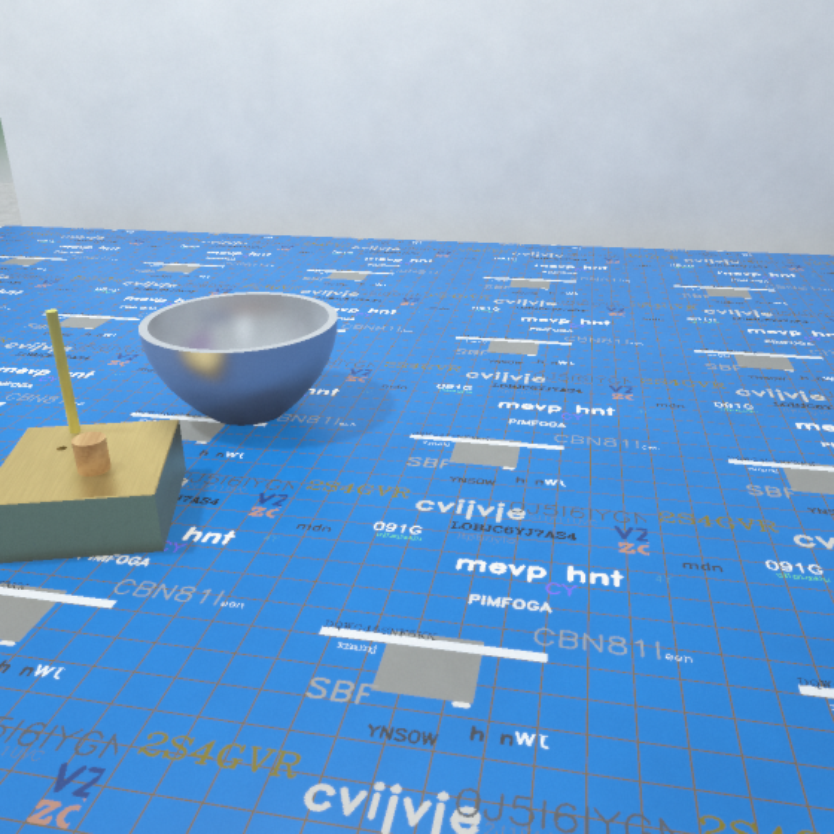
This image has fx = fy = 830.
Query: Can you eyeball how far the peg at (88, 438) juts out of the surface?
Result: Around 1.5 centimeters
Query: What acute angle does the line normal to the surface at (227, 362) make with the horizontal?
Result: Around 6 deg
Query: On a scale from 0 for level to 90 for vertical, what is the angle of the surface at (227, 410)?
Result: Around 50 deg
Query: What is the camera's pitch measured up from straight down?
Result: Around 65 deg
